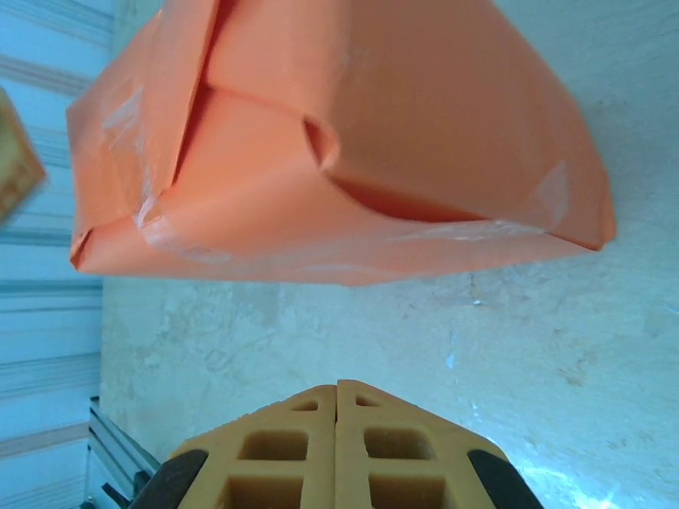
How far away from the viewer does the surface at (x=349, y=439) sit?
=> 2.6 inches
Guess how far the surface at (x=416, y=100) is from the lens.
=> 2.8 inches
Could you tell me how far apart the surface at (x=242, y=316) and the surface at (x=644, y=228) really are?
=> 11.3 inches
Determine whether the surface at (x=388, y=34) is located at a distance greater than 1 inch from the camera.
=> yes
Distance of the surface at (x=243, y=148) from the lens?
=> 2.8 inches
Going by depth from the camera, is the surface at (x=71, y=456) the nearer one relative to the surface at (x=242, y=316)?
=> no
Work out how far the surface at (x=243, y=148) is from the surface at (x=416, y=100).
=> 1.2 inches
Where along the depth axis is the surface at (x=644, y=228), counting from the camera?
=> 6.3 inches
